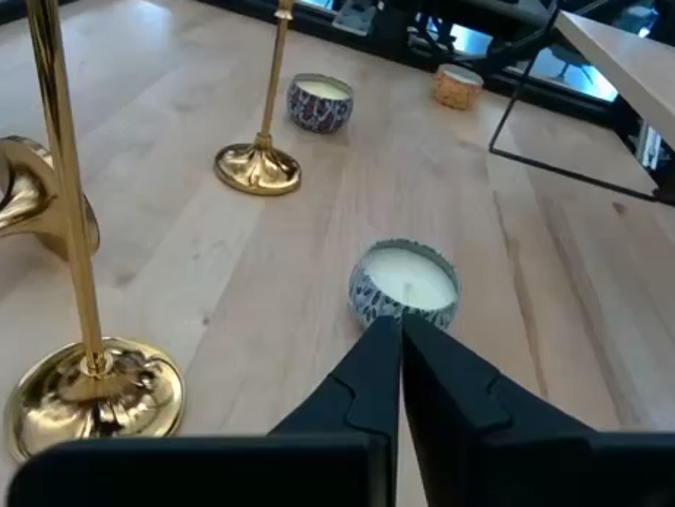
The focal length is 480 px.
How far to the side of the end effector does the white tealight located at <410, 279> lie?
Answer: That's 0.023 m to the right.
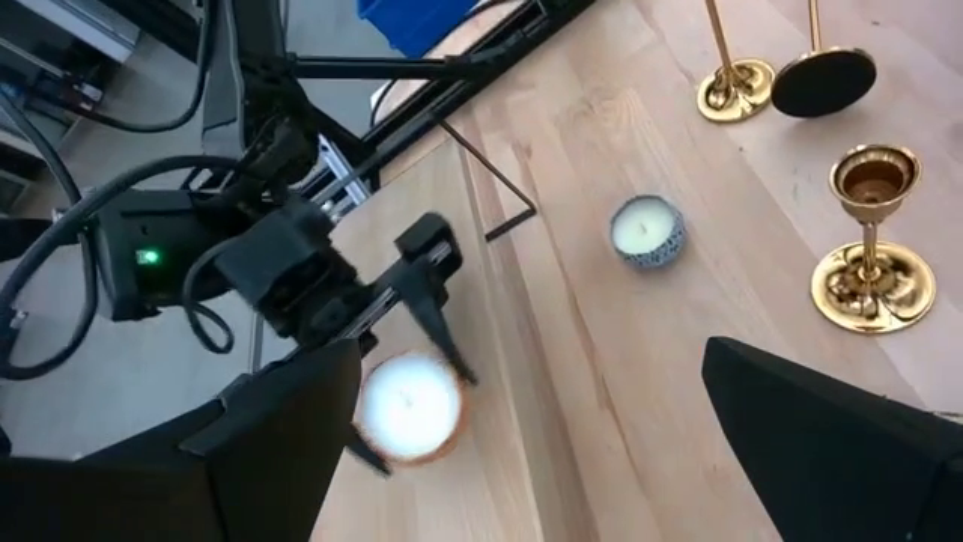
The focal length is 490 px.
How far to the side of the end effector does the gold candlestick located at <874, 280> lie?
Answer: That's 0.251 m to the right.
